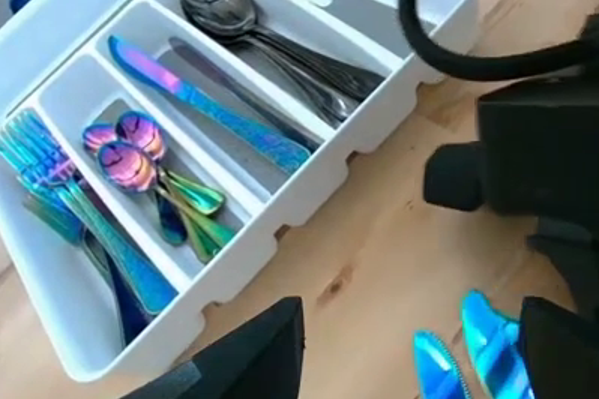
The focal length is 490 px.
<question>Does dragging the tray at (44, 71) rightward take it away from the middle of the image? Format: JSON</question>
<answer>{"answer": "no"}</answer>
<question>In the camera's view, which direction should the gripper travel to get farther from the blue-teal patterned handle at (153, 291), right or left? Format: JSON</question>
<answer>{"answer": "right"}</answer>
